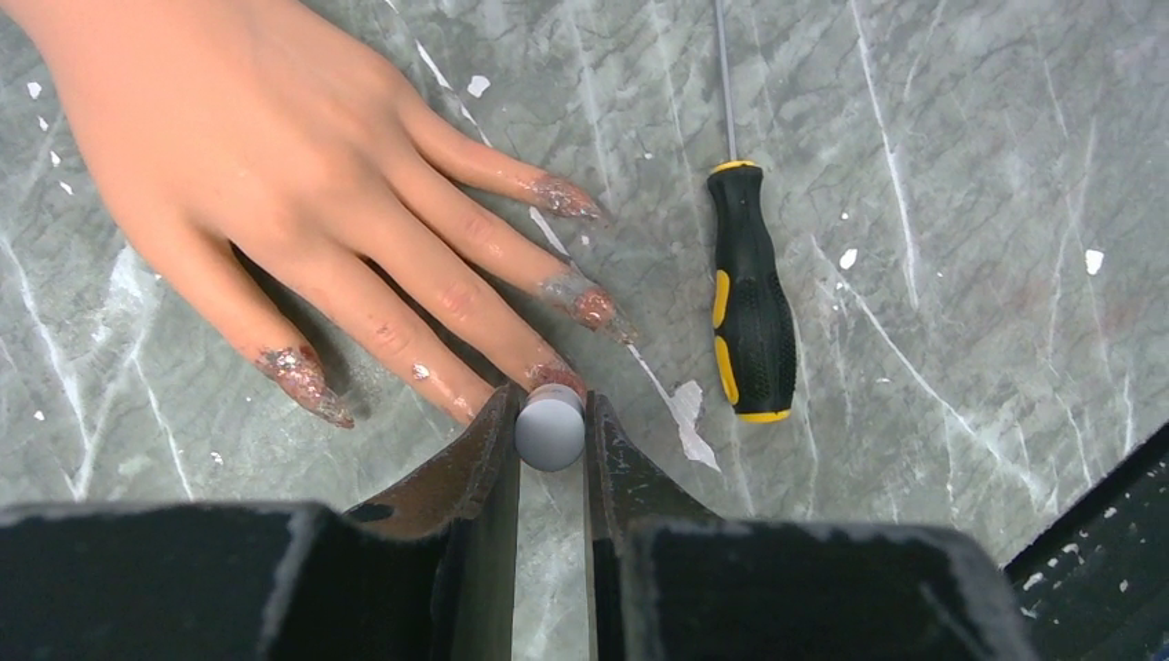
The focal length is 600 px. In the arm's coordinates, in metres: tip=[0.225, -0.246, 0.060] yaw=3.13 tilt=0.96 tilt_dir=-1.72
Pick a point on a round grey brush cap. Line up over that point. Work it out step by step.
Round grey brush cap: at (549, 423)
Going straight down, the gripper lands at: (558, 404)
Error right in the image ≈ -0.006 m
Error up in the image ≈ -0.002 m
Image right, in the arm's axes = (cos(yaw), sin(yaw)) = (cos(3.13), sin(3.13)) = (-1.000, 0.012)
Image up, in the arm's axes = (-sin(yaw), cos(yaw)) = (-0.012, -1.000)
Move = error right × image right + error up × image up = -0.006 × (-1.000, 0.012) + (-0.002) × (-0.012, -1.000) = (0.006, 0.002) m
Goal = tip + move = (0.225, -0.246) + (0.006, 0.002) = (0.231, -0.244) m
Distance to move = √(0.006² + 0.002²) = 0.006 m
Lined up before the move (within 0.02 m)? 0.006 < 0.02, so yes
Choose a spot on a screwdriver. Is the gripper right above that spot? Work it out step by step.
Screwdriver: at (753, 313)
Going straight down, the gripper lands at: (558, 404)
Error right in the image ≈ 0.064 m
Error up in the image ≈ 0.027 m
Image right, in the arm's axes = (cos(yaw), sin(yaw)) = (cos(3.13), sin(3.13)) = (-1.000, 0.012)
Image up, in the arm's axes = (-sin(yaw), cos(yaw)) = (-0.012, -1.000)
Move = error right × image right + error up × image up = 0.064 × (-1.000, 0.012) + 0.027 × (-0.012, -1.000) = (-0.064, -0.026) m
Goal = tip + move = (0.225, -0.246) + (-0.064, -0.026) = (0.161, -0.272) m
Distance to move = √((-0.064)² + (-0.026)²) = 0.069 m
Lined up (within 0.02 m)? 0.069 ≥ 0.02, so no
